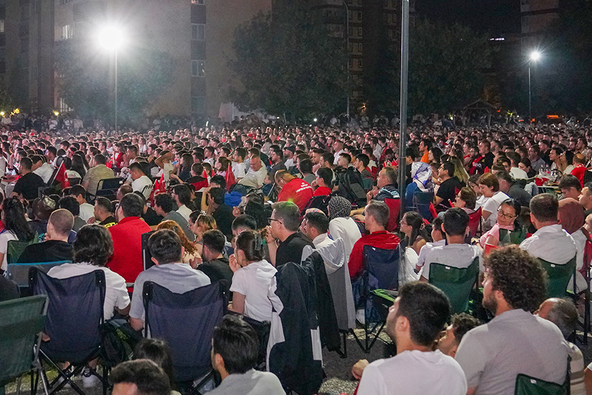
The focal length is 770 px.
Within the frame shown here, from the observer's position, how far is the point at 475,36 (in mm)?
58856

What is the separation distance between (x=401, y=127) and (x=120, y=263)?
5.62 meters

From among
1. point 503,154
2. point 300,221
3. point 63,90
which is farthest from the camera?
point 63,90

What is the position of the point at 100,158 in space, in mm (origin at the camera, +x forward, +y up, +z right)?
(14745, 750, -3834)

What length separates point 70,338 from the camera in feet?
18.4

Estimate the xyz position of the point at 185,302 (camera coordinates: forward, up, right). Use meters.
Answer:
(5.40, -0.73, -0.78)

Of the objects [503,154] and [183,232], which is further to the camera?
[503,154]

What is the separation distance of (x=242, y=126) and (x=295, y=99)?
7.02 m

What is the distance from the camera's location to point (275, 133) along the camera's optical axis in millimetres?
24896

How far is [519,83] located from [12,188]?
61.5 meters

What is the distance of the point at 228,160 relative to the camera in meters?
14.5

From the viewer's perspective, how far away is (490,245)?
8266mm

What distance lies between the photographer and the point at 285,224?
22.9 ft

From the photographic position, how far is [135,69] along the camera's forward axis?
45.3 metres

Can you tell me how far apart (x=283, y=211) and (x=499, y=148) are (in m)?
12.6

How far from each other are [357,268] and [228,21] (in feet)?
149

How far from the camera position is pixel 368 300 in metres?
7.82

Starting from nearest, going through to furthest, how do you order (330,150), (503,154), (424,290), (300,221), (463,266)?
1. (424,290)
2. (463,266)
3. (300,221)
4. (503,154)
5. (330,150)

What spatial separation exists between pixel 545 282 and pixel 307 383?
1911 mm

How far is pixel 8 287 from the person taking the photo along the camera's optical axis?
5.17 meters

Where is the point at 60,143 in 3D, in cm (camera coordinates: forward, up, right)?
(2018, 142, -635)

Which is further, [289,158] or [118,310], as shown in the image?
[289,158]

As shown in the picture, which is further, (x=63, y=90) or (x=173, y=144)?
(x=63, y=90)
